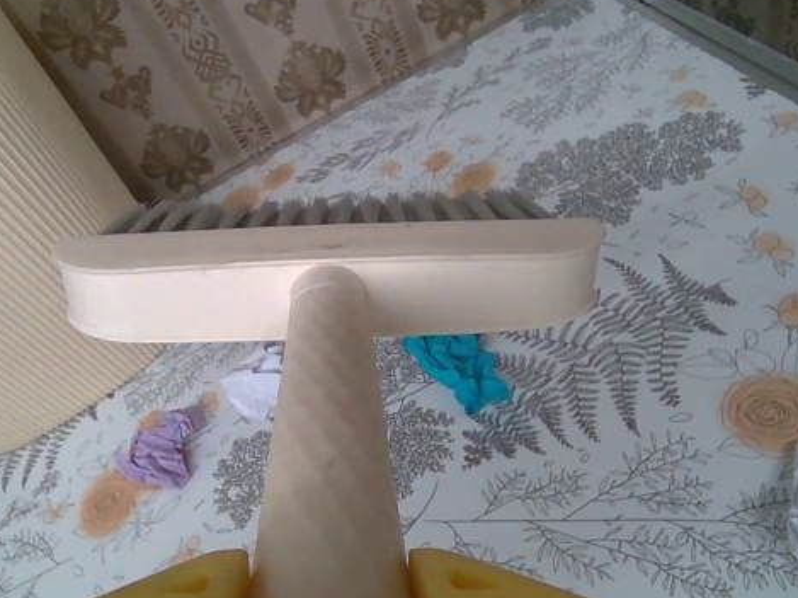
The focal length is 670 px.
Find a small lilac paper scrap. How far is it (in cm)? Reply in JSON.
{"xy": [153, 460], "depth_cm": 40.3}
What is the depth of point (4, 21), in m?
0.42
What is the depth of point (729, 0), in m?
0.50
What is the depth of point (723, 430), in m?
0.29
